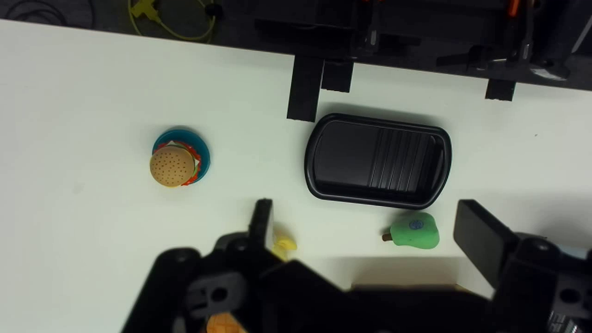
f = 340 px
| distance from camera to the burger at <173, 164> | 54.4 cm |
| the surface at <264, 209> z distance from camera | 14.4 cm |
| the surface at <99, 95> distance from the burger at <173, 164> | 17.8 cm |
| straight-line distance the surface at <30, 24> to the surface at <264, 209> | 61.3 cm |
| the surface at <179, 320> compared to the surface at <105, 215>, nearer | the surface at <179, 320> |
